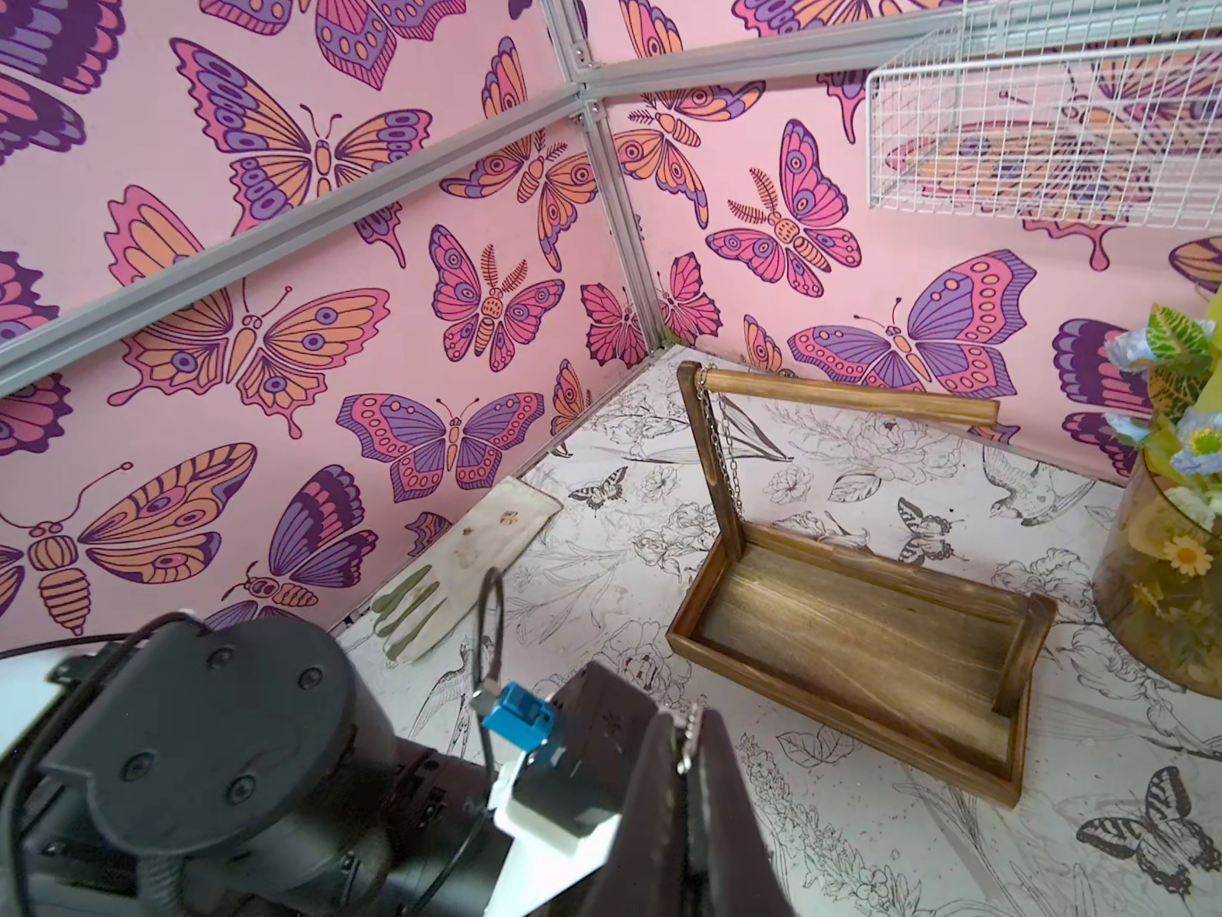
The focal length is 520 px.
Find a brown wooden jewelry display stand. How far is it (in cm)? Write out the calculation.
Pixel: (898, 651)
Edges: (703, 564), (1056, 611)
Size in pixels = √((1056 − 703)² + (611 − 564)²) = 356 px
Physical size ≈ 32.3 cm
Depth = focal length × physical size ÷ size in pixels = 520 × 32.3 ÷ 356 = 47.2 cm
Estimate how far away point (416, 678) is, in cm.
58.6
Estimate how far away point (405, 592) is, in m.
0.665
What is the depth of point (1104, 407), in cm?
54.0
